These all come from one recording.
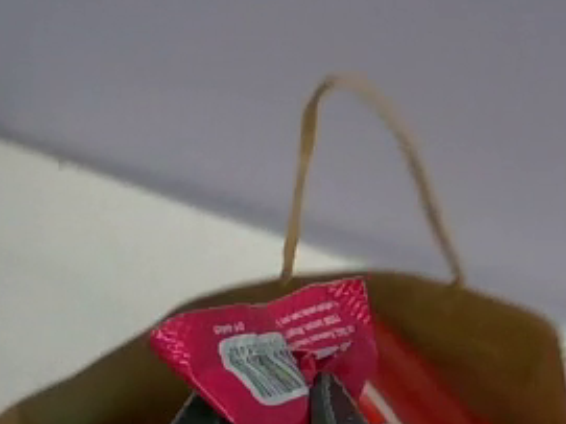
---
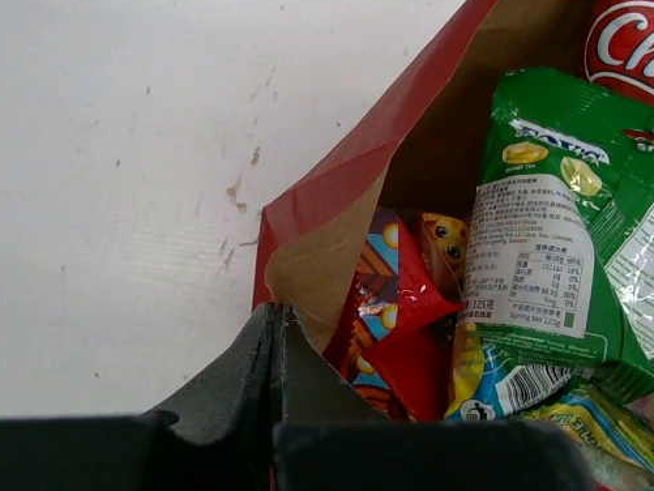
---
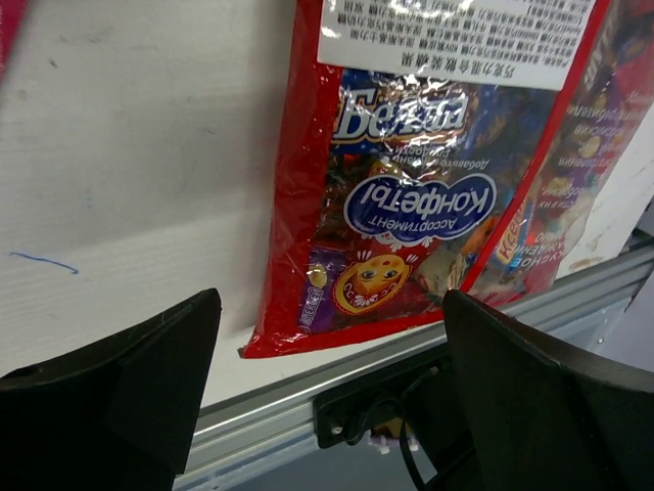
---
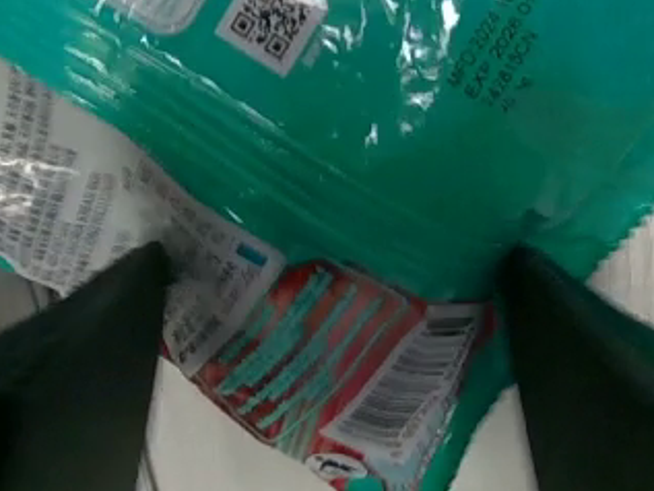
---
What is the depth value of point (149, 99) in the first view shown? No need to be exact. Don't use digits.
Sixty-three centimetres.
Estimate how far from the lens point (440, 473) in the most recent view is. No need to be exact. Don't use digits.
Fifteen centimetres.
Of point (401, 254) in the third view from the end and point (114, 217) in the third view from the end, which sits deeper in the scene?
Point (114, 217) in the third view from the end.
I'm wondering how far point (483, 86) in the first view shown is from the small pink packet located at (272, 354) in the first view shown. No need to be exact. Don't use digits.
Thirty-seven centimetres.
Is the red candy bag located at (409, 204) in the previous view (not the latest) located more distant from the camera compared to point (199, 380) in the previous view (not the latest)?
Yep.
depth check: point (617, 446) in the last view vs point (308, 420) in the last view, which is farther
Point (308, 420) in the last view.
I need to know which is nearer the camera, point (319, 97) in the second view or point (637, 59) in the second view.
Point (637, 59) in the second view.
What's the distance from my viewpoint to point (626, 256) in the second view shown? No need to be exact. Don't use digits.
Sixteen centimetres.
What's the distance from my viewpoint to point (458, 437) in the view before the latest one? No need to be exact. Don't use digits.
Twenty-nine centimetres.
